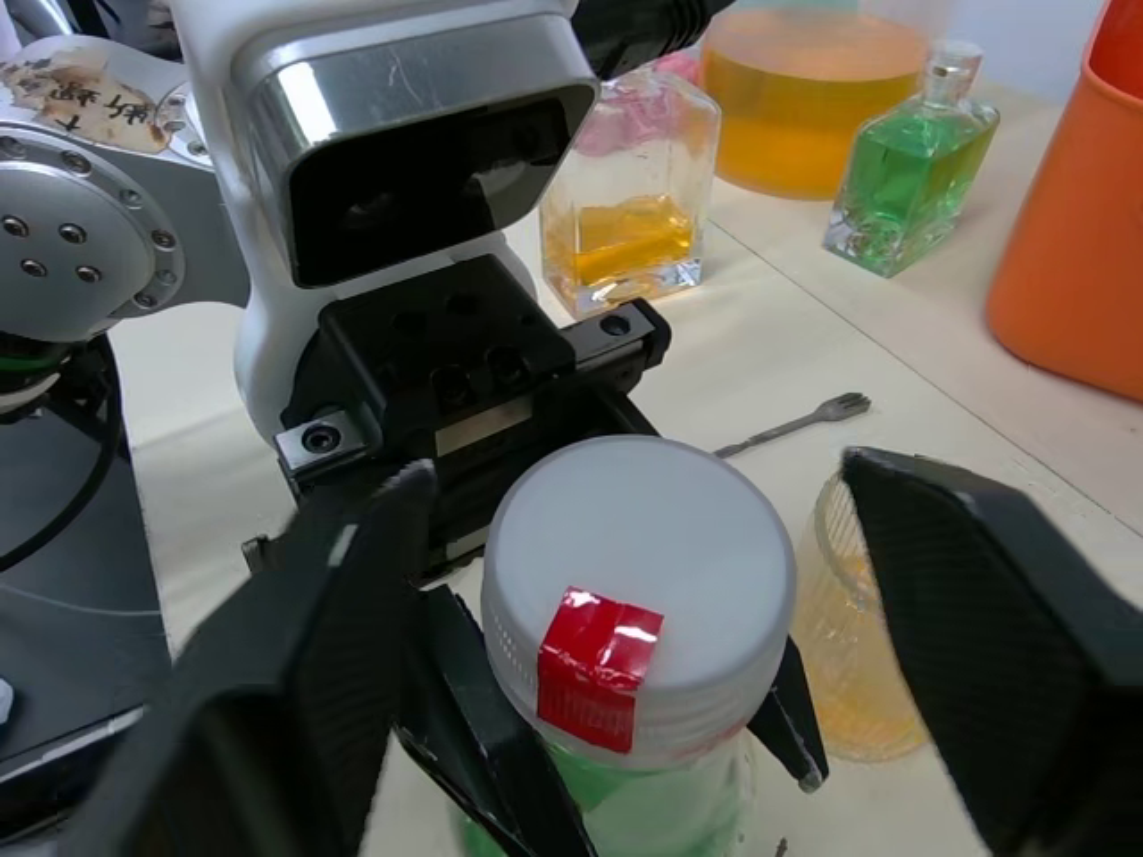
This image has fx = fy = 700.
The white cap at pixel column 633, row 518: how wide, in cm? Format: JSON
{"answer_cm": 3.9}
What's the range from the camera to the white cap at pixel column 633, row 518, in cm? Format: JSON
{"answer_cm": 9.7}
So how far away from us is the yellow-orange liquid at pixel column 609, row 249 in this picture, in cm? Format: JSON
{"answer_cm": 40.9}
